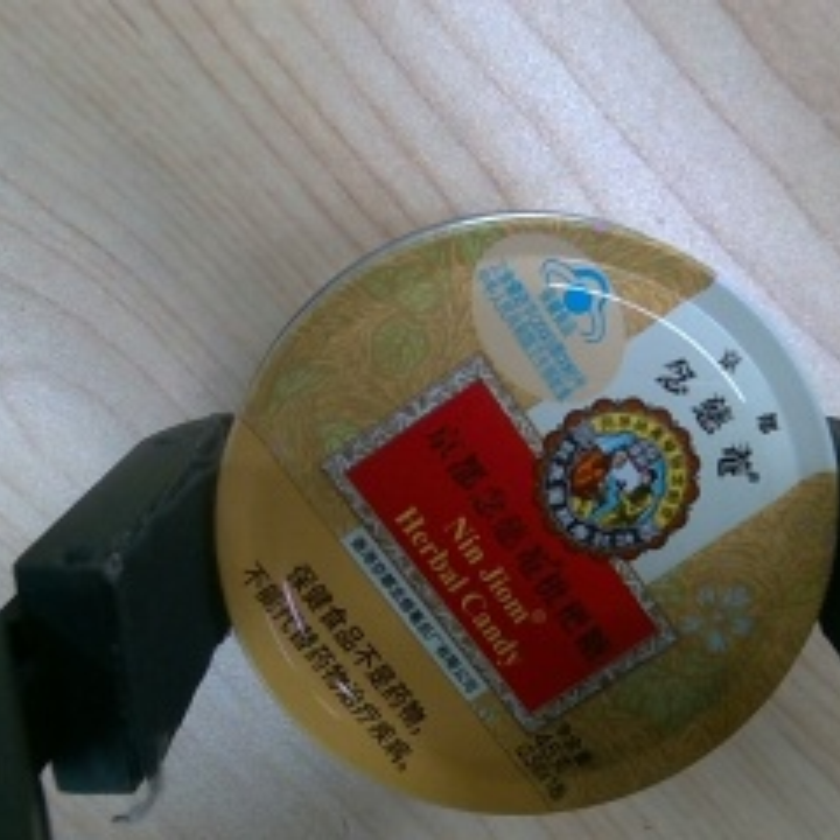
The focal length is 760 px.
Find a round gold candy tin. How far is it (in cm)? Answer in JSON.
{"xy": [530, 495], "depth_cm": 7.8}
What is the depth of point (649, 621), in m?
0.081
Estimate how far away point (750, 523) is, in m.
0.080
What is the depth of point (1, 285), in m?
0.099
